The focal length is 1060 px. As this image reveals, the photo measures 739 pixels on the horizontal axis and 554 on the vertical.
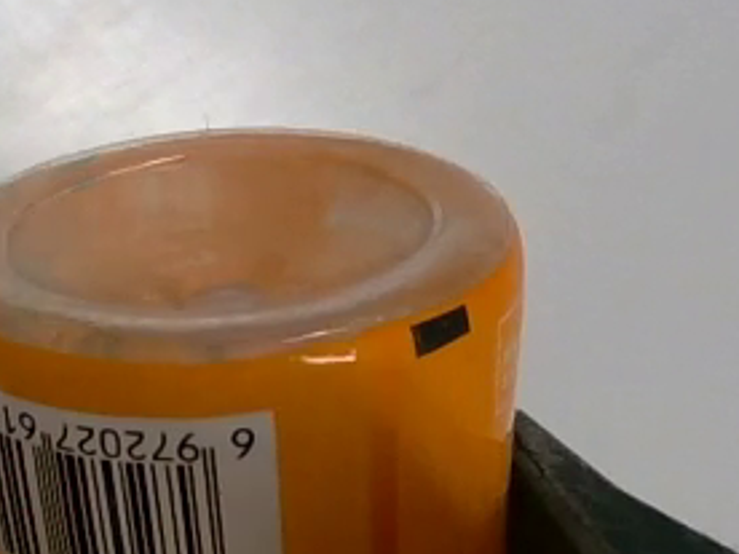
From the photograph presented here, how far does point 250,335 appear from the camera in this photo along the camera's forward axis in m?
0.08

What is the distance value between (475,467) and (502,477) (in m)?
0.01

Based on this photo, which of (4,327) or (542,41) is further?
(542,41)

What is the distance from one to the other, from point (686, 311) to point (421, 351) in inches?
9.86

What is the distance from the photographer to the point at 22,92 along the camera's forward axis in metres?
0.24

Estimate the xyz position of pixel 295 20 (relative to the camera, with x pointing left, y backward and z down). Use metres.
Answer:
(0.019, -0.264, -0.064)

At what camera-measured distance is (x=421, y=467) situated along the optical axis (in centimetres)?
9.6

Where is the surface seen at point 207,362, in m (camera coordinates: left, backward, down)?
(0.013, -0.083, 0.007)

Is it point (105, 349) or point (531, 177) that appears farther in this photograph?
point (531, 177)

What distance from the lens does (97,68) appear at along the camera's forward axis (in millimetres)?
246

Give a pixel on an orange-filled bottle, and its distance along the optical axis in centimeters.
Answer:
[234, 461], 8.6 centimeters

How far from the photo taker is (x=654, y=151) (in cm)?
31.4

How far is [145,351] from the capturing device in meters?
0.08

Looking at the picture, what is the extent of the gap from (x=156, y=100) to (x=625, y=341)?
0.511 feet

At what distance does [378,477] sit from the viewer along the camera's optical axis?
0.09 meters

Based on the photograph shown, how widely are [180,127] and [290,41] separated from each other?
0.117ft

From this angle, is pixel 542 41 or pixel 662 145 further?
pixel 662 145

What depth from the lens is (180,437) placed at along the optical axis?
0.277 ft
